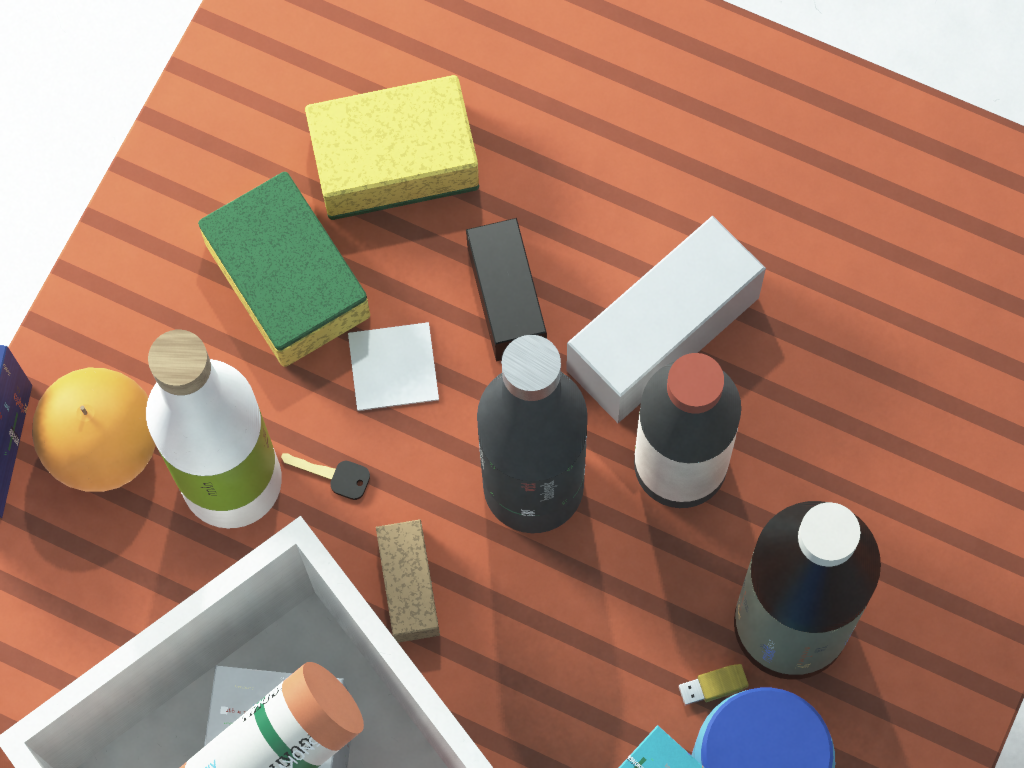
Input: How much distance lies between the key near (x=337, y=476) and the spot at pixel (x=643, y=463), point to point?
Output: 0.2 m
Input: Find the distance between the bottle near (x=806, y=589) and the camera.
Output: 1.3 m
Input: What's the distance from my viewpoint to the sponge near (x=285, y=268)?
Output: 1.5 m
